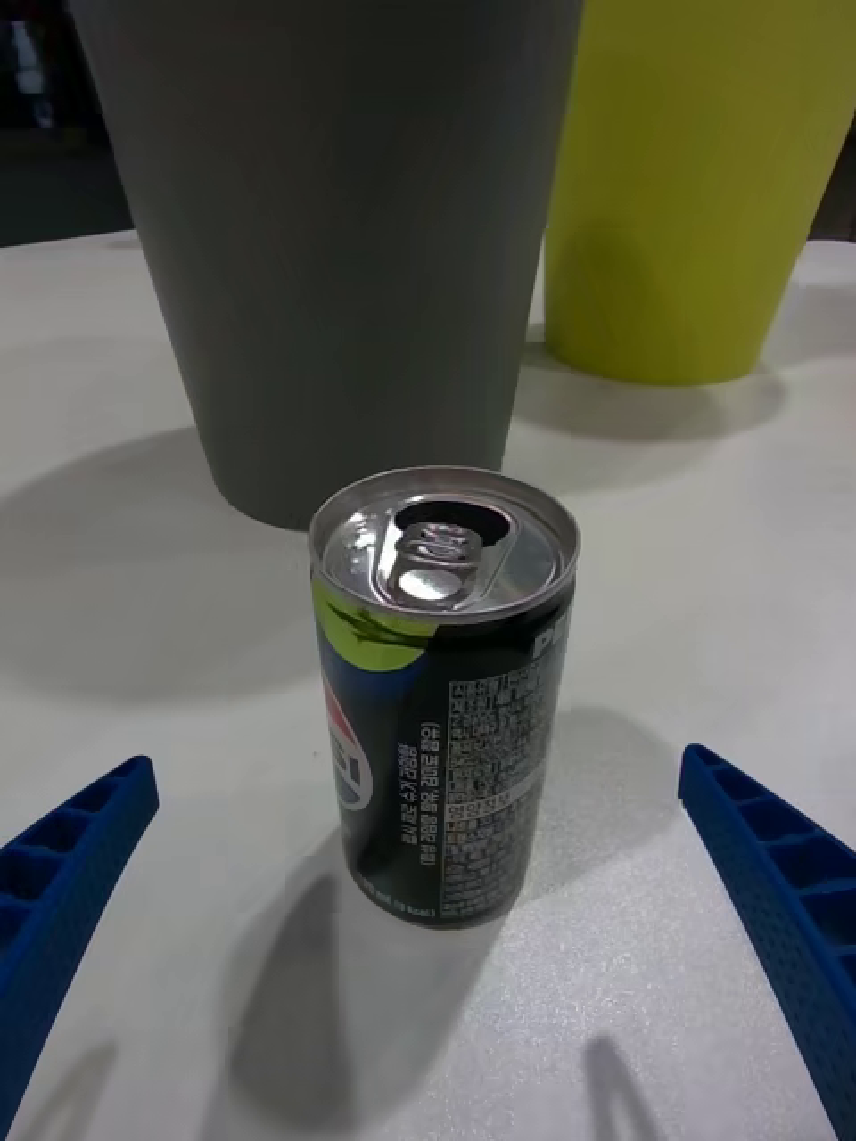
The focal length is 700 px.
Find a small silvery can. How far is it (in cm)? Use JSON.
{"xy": [444, 697], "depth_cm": 12.7}
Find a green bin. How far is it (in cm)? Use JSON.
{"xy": [696, 179], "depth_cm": 38.8}
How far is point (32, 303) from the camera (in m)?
0.624
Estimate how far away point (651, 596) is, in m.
0.290
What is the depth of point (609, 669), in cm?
25.5
